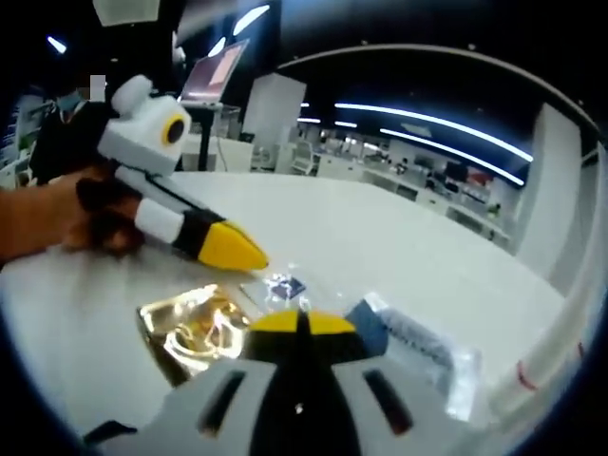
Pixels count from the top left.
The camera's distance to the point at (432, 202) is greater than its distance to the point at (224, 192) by 148 centimetres.
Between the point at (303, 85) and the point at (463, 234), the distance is 526 centimetres.
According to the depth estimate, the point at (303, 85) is 427 centimetres from the camera.
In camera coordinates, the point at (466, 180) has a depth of 345 centimetres.
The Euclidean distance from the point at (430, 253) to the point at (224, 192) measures 37 centimetres.
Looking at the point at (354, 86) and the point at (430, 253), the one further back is the point at (354, 86).
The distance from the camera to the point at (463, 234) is 50 centimetres.
